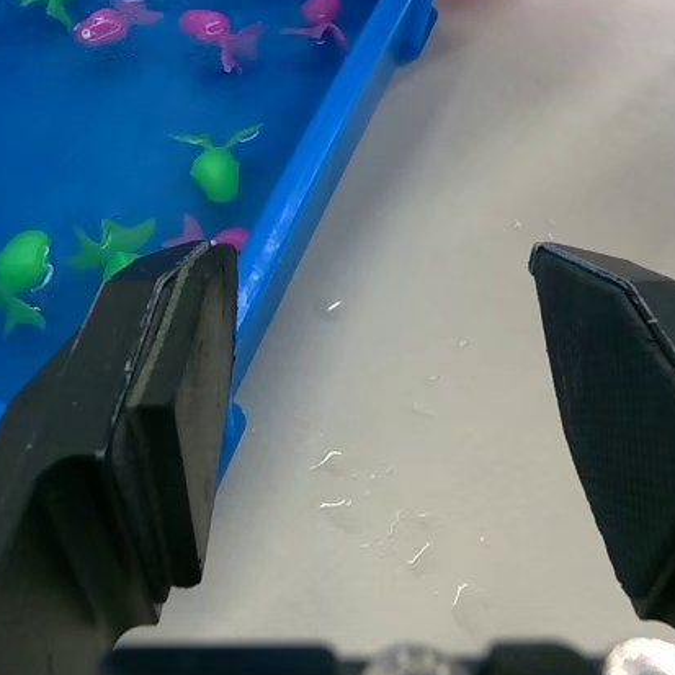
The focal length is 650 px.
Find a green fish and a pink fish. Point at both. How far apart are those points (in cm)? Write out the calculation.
Green fish: pixel (22, 268), depth ≈ 20.5 cm
Pink fish: pixel (206, 26), depth ≈ 27.4 cm
Gap in the image plane ≈ 11.5 cm
Depth gap = 27.4 - 20.5 = 6.9 cm
Total distance = √(gap in the image plane² + depth gap²) = √(11.5² + 6.9²) = 13.4 cm
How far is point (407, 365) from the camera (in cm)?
24.1
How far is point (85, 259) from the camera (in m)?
0.223
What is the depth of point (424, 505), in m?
0.214
